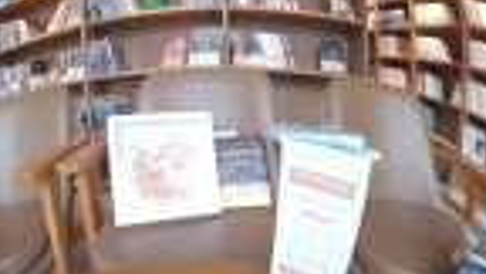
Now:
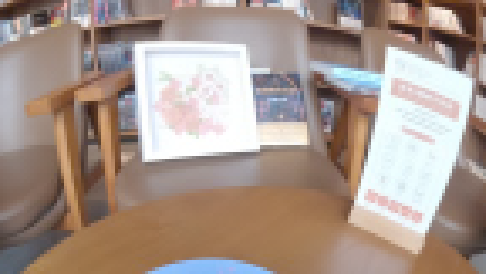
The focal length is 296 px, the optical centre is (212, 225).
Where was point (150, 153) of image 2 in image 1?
[122, 218]
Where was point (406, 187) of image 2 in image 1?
[312, 262]
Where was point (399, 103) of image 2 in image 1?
[297, 189]
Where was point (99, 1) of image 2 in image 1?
[92, 53]
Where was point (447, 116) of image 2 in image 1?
[343, 198]
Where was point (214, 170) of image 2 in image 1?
[176, 234]
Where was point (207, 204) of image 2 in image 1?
out of view
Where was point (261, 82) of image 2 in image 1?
[226, 146]
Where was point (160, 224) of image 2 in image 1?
out of view
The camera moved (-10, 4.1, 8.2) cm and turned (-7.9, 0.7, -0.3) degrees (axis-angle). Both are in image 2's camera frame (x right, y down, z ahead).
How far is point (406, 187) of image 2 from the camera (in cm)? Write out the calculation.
Match in image 1: (312, 262)
Lens distortion: too large to triangulate
Depth: about 28.5 cm
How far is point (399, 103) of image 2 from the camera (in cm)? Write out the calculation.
Match in image 1: (297, 189)
Lens distortion: too large to triangulate
Depth: about 24.4 cm
